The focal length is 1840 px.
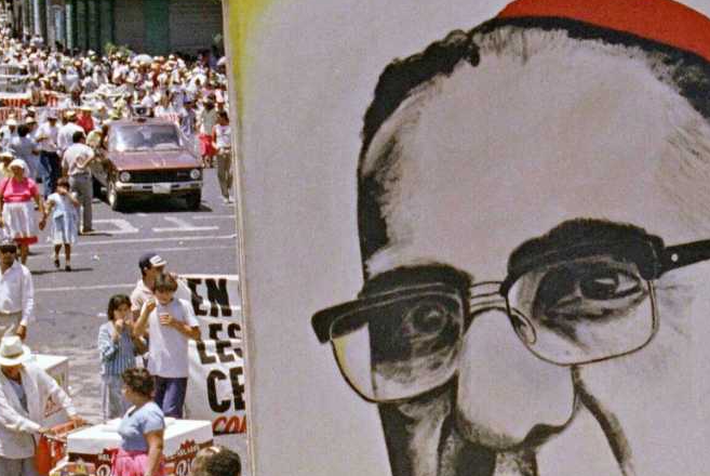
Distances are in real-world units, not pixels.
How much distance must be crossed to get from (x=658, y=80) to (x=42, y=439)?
830 cm

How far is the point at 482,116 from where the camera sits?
445 cm

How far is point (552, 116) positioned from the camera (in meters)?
4.46

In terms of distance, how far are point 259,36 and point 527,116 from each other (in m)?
0.66

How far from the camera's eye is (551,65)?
446cm

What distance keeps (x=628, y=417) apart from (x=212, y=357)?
7.73m

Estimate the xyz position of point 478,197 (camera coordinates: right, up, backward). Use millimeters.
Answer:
(296, 98, -4431)

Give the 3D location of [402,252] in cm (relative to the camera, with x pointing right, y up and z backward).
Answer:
(11, -3, -441)

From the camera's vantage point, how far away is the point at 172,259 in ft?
85.9

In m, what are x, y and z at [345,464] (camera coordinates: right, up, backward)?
(-0.02, -0.54, -4.39)

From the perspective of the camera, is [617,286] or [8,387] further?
[8,387]

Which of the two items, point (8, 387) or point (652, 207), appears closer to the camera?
point (652, 207)

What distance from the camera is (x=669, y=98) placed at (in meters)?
4.49

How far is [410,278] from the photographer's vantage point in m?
4.41

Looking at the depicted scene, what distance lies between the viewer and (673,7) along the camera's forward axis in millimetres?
4480

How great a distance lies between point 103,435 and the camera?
10.6 metres

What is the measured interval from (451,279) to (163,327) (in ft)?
28.9

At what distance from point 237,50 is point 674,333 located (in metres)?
1.25

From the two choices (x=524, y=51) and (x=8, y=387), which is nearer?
(x=524, y=51)

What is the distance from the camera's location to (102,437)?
1059 centimetres

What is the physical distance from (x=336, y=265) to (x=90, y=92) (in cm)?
4577
